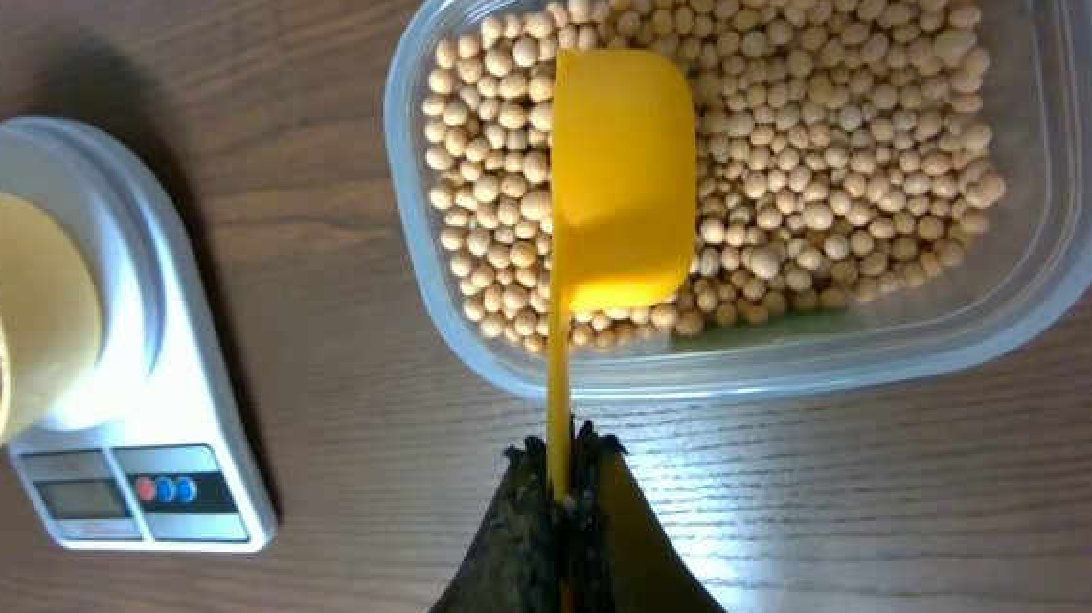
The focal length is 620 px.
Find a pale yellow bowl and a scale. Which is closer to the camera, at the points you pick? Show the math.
Pale yellow bowl: pixel (20, 249), depth ≈ 23.3 cm
Scale: pixel (135, 466), depth ≈ 30.4 cm
Depths: 23.3 < 30.4
Closer: pale yellow bowl
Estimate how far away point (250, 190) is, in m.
0.28
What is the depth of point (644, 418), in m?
0.24
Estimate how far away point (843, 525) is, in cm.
22.1
